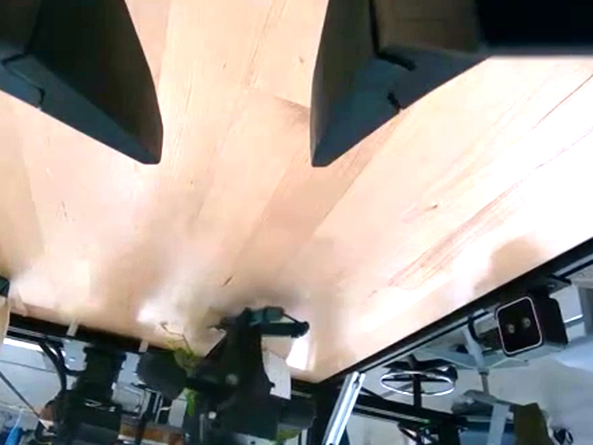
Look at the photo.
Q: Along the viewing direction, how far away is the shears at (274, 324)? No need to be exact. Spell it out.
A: four hundred eighty-seven millimetres
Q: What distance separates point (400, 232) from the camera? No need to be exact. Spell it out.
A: three hundred fifty-two millimetres
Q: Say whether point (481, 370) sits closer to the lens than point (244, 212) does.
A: no
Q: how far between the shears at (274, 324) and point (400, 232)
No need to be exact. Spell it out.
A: two hundred three millimetres
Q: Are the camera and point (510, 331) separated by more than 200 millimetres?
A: yes
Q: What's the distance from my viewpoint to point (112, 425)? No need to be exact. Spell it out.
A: six hundred one millimetres
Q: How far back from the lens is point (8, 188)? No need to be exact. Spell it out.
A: three hundred fifty millimetres
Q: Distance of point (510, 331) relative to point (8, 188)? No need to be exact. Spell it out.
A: four hundred forty-eight millimetres
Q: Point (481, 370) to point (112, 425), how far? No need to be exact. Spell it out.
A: two thousand four hundred one millimetres
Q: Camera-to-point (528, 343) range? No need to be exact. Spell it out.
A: three hundred seventy-five millimetres
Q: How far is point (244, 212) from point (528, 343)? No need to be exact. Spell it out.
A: two hundred sixty-one millimetres
